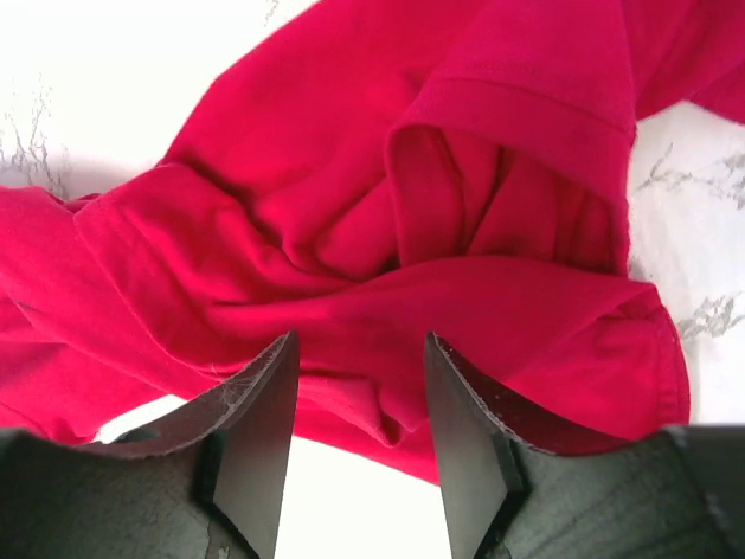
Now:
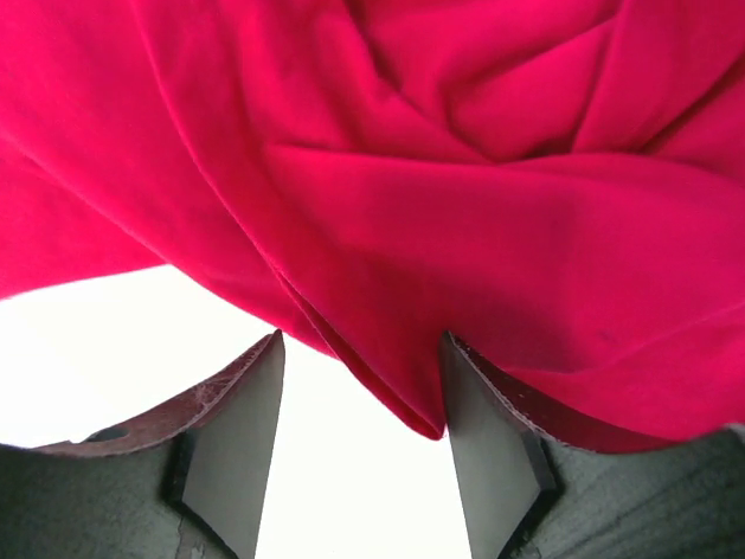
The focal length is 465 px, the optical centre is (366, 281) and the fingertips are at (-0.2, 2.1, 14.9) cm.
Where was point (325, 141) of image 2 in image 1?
[236, 300]
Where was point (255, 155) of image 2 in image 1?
[197, 322]
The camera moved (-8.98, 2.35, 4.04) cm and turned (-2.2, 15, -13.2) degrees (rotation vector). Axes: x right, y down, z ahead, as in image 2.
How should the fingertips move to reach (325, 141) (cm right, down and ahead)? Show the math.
Same point in image 1: (236, 300)
Lens distortion: small
Without the rotation = (236, 300) rotated by (2.2, -15, 13.2) degrees = (93, 234)
Shift in x = 93 - 325 = -232 px
Pixels from centre = 93 - 366 = -273 px
Depth = (focal length * move right - pixels from centre * move ahead) / shift = (465 * (-8.98) - (-273) * 4.04) / (-232) = (-4175.7 - (-1102.92)) / (-232) = -3072.78 / (-232) = 13.2 cm
Right of the camera = (x - centre x) * depth / focal length = (325 - 366) * 13.2 / 465 = -1.2 cm
Down from the camera = (y - centre y) * depth / focal length = (141 - 281) * 13.2 / 465 = -4.0 cm
Offset = (right, down, depth) - fingertips = (-1.2, -4.0, 13.2) - (-0.2, 2.1, 14.9) = (-1.0, -6.1, -1.7) cm
If I closed now, would that point be between the fingertips? no
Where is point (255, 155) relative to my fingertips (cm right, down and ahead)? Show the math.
Same point in image 1: (197, 322)
Lens distortion: small
Without the rotation = (197, 322) rotated by (2.2, -15, 13.2) degrees = (38, 248)
Shift in x = 38 - 255 = -217 px
Pixels from centre = 38 - 366 = -328 px
Depth = (focal length * move right - pixels from centre * move ahead) / shift = (465 * (-8.98) - (-328) * 4.04) / (-217) = (-4175.7 - (-1325.12)) / (-217) = -2850.58 / (-217) = 13.1 cm
Right of the camera = (x - centre x) * depth / focal length = (255 - 366) * 13.1 / 465 = -3.1 cm
Down from the camera = (y - centre y) * depth / focal length = (155 - 281) * 13.1 / 465 = -3.5 cm
Offset = (right, down, depth) - fingertips = (-3.1, -3.5, 13.1) - (-0.2, 2.1, 14.9) = (-2.9, -5.6, -1.8) cm
If I closed now, would that point be between the fingertips? no
